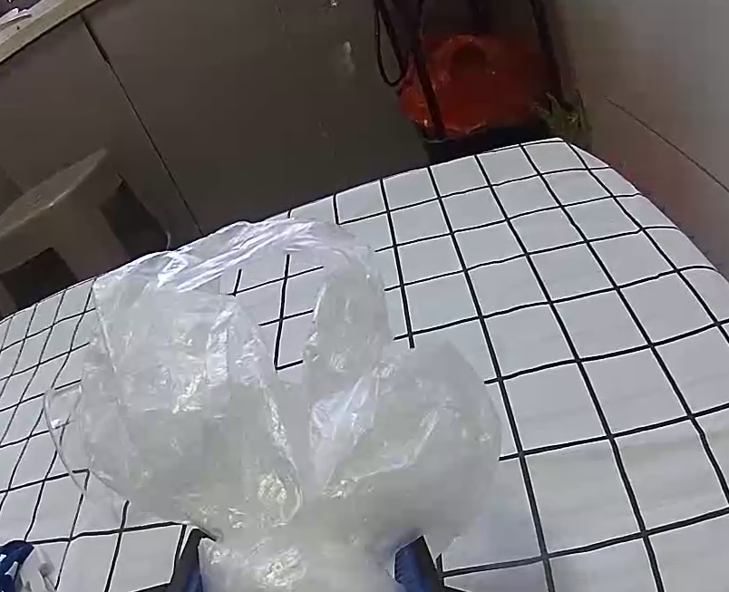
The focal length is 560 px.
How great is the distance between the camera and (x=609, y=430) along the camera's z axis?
0.698 ft

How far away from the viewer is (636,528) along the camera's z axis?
17.4cm

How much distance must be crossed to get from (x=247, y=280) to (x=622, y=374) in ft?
0.86

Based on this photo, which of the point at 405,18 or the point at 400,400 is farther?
the point at 405,18

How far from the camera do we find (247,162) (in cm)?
113.4

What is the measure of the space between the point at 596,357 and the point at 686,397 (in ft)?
0.16

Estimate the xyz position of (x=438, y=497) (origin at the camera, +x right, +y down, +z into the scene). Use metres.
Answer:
(0.015, 0.038, 0.102)

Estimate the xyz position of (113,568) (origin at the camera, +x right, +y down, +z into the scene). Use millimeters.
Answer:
(-119, 126, 223)

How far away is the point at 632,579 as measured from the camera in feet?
0.52

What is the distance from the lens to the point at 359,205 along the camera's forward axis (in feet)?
1.41

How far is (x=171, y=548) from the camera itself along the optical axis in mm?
225

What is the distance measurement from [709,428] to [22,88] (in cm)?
127.7

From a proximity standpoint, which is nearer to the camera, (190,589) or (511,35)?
(190,589)

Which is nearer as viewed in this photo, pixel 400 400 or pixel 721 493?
pixel 400 400

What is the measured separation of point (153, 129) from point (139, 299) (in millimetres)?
1089

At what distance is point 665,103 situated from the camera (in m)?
0.47

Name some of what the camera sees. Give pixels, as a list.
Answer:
- crumpled clear plastic bag (267, 421)

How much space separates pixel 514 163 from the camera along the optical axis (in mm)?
416
